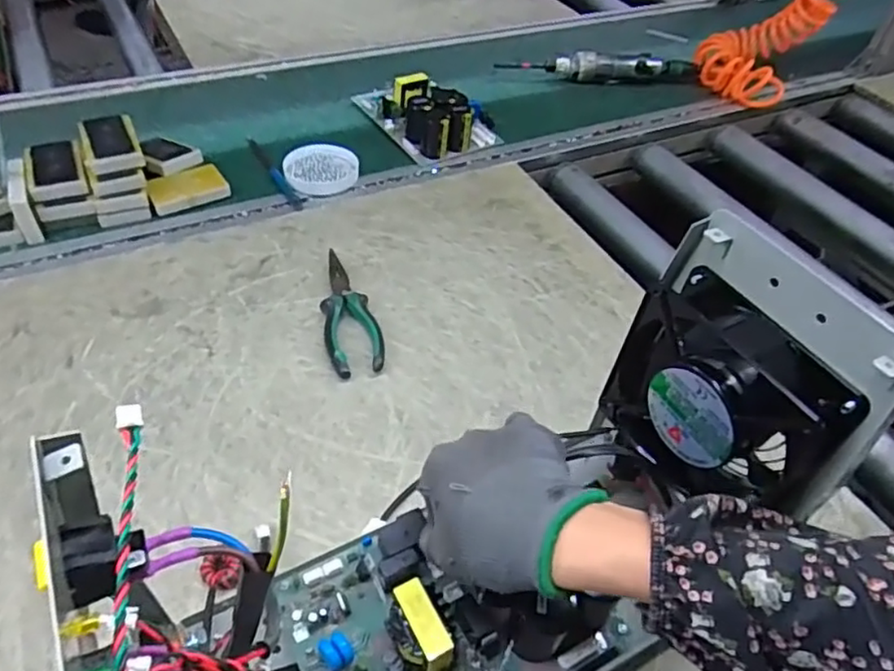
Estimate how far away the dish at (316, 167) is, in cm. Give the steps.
Opposite edges: (282, 170), (359, 170)
Physical span across the view: about 9.4 cm
Apparent span = 359 - 282 = 77 px
Focal length: about 630 px
Distance = focal length * physical span / apparent span = 630 * 9.4 / 77 = 76.9 cm
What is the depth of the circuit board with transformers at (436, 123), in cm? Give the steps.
Opposite edges: (351, 97), (503, 143)
Physical span across the view: about 21.3 cm
Apparent span = sqrt((503 - 351)^2 + (143 - 97)^2) = 159 px
Distance = focal length * physical span / apparent span = 630 * 21.3 / 159 = 84.4 cm
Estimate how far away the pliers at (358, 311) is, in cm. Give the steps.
Opposite edges: (329, 249), (377, 373)
Physical span across the view: about 12.6 cm
Apparent span = sqrt((377 - 329)^2 + (373 - 249)^2) = 133 px
Distance = focal length * physical span / apparent span = 630 * 12.6 / 133 = 59.7 cm
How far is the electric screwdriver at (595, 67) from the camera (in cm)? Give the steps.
Opposite edges: (493, 66), (696, 66)
Physical span across the view: about 31.5 cm
Apparent span = 696 - 493 = 203 px
Distance = focal length * physical span / apparent span = 630 * 31.5 / 203 = 97.8 cm
